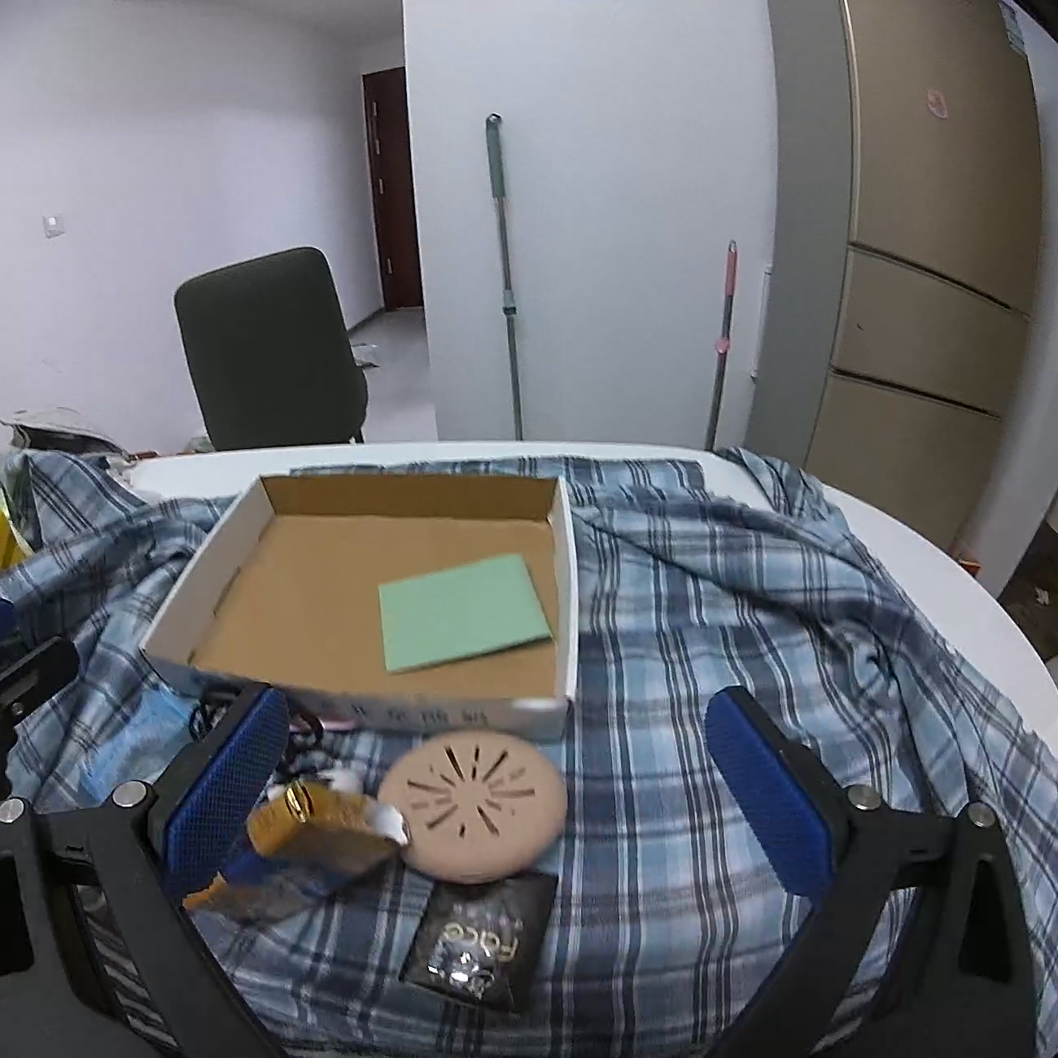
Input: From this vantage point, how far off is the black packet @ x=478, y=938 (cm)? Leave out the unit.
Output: 14.6
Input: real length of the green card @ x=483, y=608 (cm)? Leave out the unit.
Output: 9.5
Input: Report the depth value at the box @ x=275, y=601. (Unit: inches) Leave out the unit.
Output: 12.5
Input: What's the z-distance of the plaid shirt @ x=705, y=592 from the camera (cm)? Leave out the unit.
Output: 31.1
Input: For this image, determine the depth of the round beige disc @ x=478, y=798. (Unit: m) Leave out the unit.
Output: 0.193
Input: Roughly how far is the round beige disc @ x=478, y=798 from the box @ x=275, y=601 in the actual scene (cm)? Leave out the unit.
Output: 20.2
